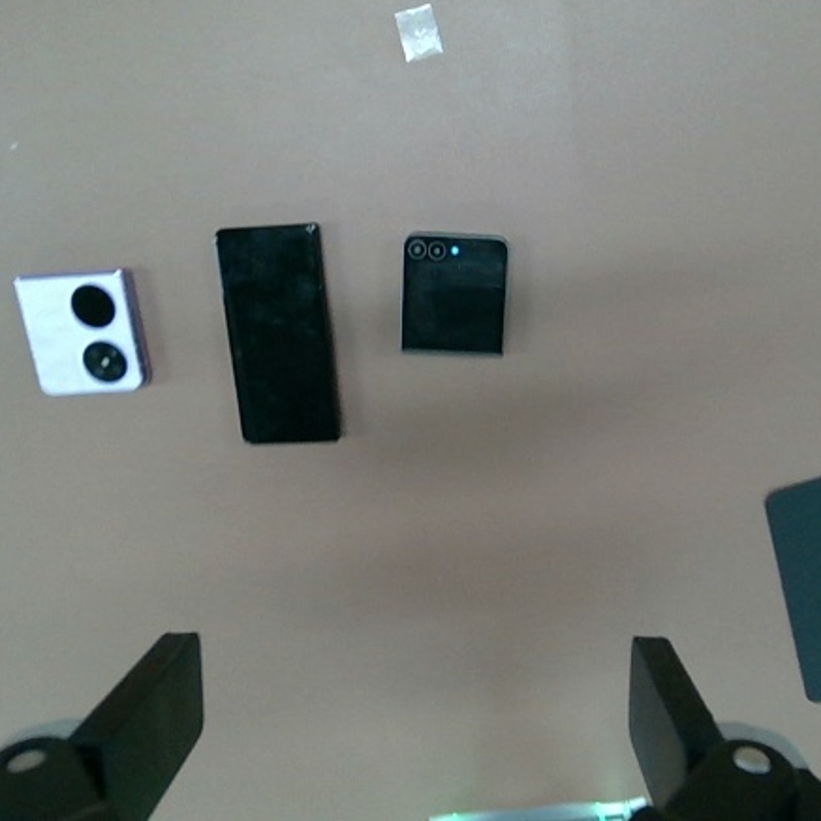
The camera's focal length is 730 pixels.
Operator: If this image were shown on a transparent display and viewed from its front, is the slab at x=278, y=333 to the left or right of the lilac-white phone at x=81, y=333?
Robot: right
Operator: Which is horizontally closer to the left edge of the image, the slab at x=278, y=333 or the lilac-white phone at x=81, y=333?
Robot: the lilac-white phone
